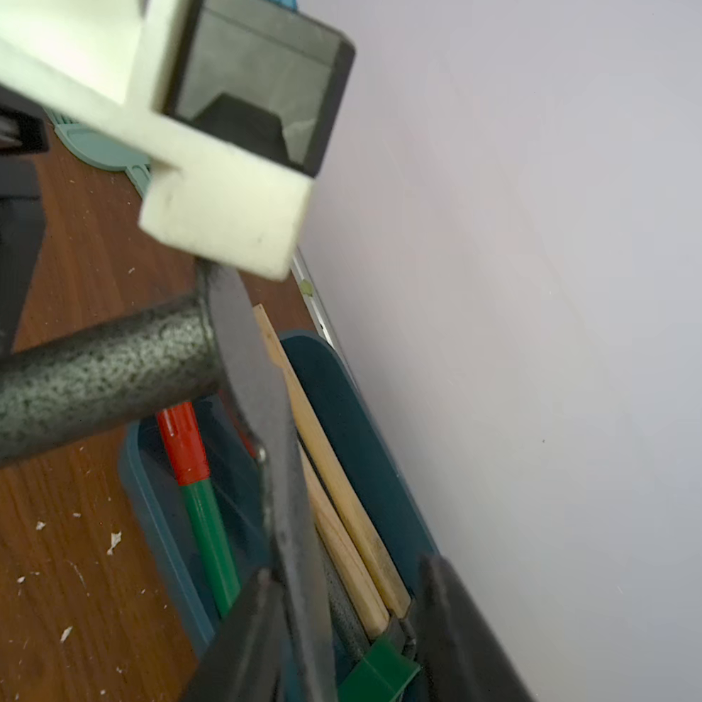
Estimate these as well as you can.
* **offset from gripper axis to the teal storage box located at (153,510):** left: 14.1 cm / down: 18.4 cm
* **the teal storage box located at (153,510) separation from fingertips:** 30.1 cm
